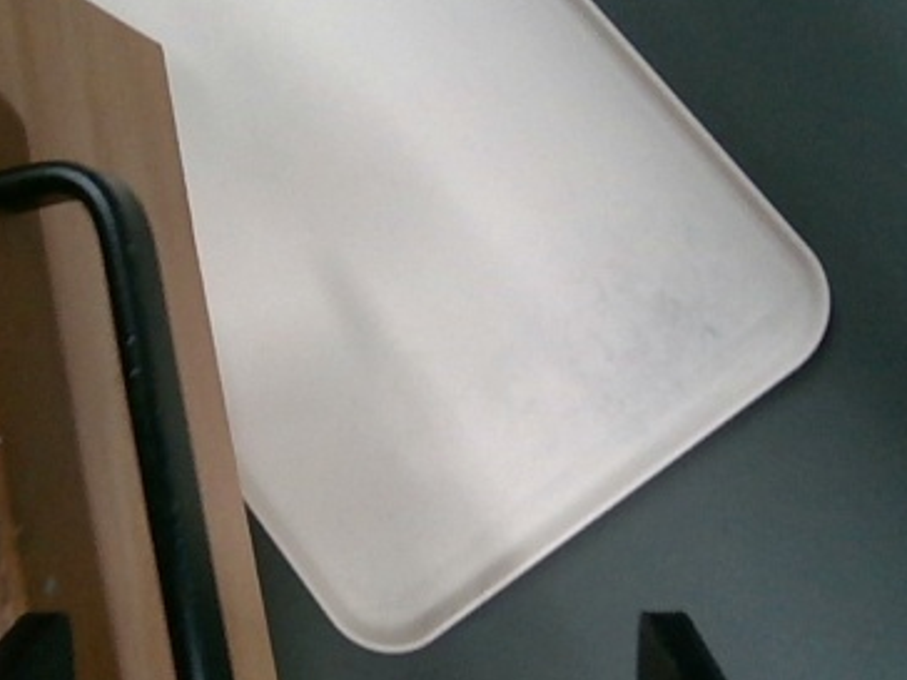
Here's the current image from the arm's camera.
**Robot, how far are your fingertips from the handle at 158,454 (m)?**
Close to 0.052m.

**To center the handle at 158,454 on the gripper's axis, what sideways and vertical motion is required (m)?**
Go 0.038m to the left and 0.021m up.

